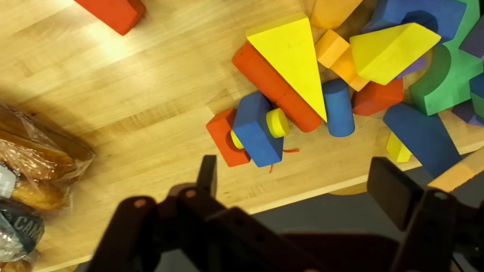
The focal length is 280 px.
the table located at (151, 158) depth estimate:
480 millimetres
width of the blue shaft in scene:
34 millimetres
approx. length of the blue shaft:
84 millimetres
camera depth of the blue shaft:
383 millimetres
estimated 3D distance, the blue shaft located at (339, 112) to the table:
317 millimetres
